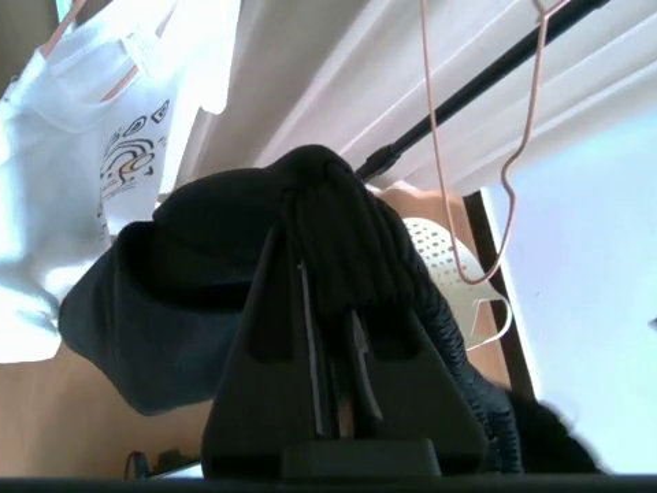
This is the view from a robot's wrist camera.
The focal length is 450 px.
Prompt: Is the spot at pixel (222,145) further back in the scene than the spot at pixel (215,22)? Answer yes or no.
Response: Yes

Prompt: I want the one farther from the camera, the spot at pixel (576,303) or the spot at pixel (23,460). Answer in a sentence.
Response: Given the spot at pixel (576,303) and the spot at pixel (23,460), the farther one from the lens is the spot at pixel (576,303).

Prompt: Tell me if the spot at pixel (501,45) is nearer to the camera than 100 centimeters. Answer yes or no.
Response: Yes

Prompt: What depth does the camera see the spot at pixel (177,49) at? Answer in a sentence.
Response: The spot at pixel (177,49) lies at roughly 46.4 centimeters from the camera.

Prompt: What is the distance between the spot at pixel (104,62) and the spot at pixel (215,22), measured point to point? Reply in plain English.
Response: Straight-line distance, the spot at pixel (104,62) to the spot at pixel (215,22): 23.3 centimeters.

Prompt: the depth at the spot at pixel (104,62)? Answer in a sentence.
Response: Seen from the camera, the spot at pixel (104,62) lies at a depth of 30.9 centimeters.

